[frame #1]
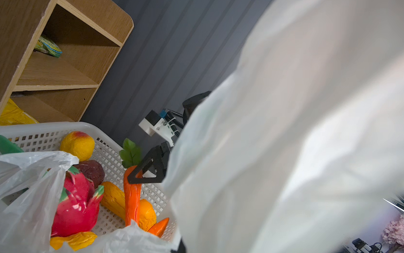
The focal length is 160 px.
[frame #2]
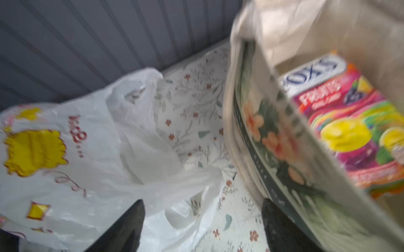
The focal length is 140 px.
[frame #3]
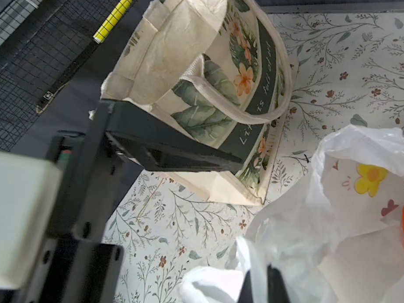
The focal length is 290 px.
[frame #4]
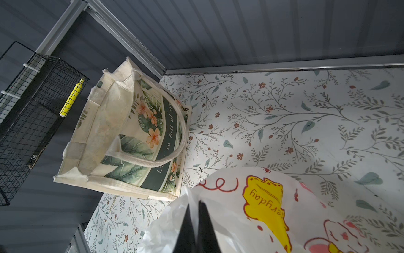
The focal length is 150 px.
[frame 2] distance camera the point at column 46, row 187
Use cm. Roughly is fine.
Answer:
19 cm
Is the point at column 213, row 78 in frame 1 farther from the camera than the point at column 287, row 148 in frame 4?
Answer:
yes
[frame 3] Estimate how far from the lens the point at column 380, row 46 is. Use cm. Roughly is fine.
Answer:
45 cm
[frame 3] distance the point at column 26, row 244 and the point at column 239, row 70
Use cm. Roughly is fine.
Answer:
32 cm
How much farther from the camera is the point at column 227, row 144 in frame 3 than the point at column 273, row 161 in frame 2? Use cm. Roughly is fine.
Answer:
27 cm
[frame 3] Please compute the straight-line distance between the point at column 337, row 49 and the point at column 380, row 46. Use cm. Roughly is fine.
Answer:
8 cm
